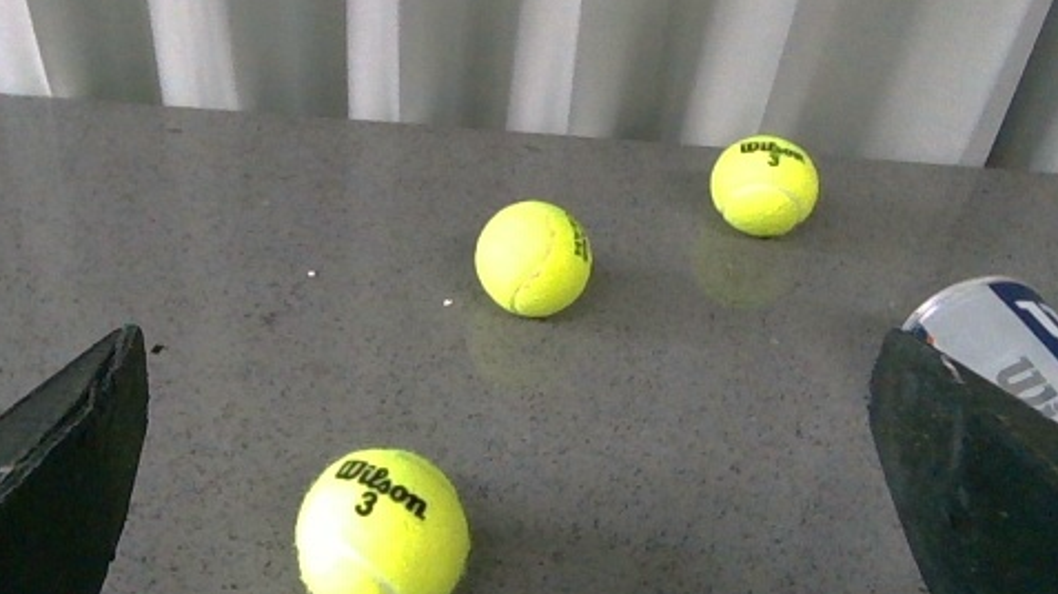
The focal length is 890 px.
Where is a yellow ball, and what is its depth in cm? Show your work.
Location: (380, 537)
Edges: (297, 554), (467, 523)
Size in the image = √((467 - 297)² + (554 - 523)²) = 173 px
Actual size ≈ 6.6 cm
Distance from the camera = focal length × actual size / size in the image = 890 × 6.6 / 173 = 34.0 cm
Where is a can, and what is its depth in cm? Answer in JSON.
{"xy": [990, 322], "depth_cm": 35.9}
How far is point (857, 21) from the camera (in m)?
0.653
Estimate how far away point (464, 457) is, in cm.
42.9
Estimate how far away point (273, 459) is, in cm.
42.2
